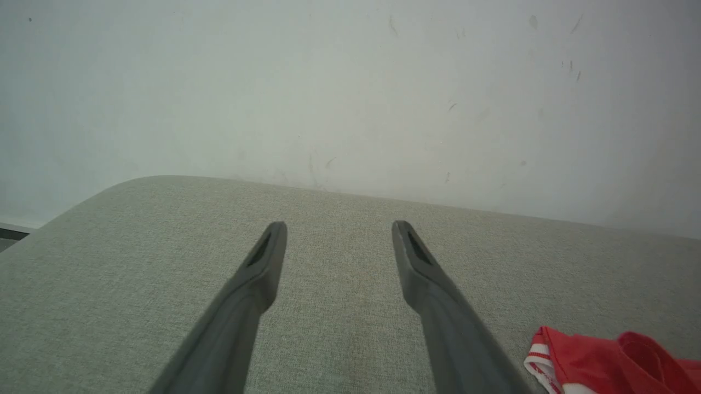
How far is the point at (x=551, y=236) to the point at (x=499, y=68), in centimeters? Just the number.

26.0

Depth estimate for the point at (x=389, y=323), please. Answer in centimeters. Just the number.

20.3

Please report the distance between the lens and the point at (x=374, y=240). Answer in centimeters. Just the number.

29.5

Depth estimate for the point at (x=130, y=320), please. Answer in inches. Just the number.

7.5

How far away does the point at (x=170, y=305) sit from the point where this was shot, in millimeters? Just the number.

202

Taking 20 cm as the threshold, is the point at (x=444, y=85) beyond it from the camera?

Yep.

